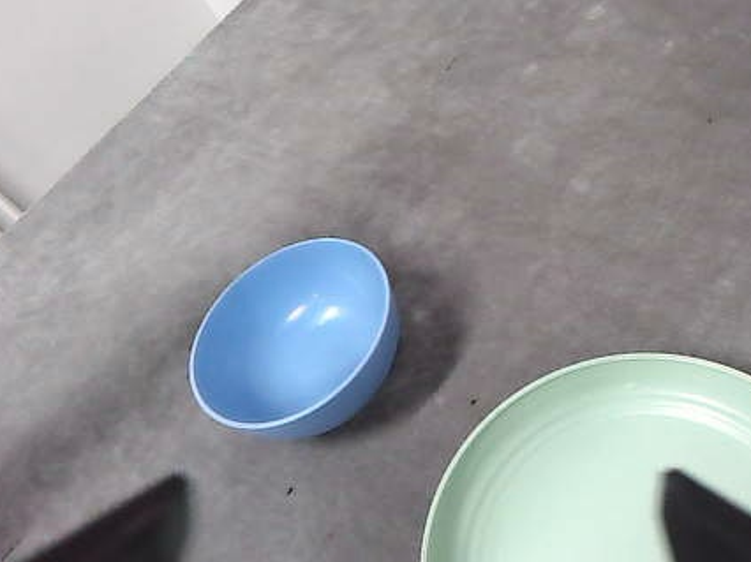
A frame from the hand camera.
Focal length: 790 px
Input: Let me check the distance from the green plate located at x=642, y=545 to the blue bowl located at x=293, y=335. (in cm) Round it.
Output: 26 cm
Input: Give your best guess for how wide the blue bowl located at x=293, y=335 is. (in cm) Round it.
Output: 13 cm
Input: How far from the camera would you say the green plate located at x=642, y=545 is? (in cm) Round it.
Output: 37 cm
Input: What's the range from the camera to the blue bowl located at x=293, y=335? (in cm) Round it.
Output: 53 cm
